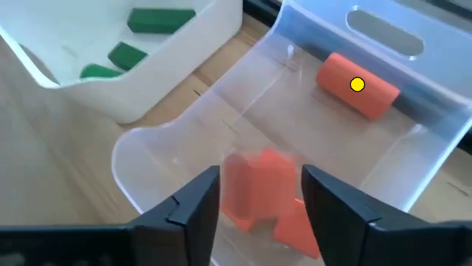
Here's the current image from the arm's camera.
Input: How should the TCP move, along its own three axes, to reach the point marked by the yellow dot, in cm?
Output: Right by 8.4 centimeters, up by 2.5 centimeters and forward by 10.0 centimeters
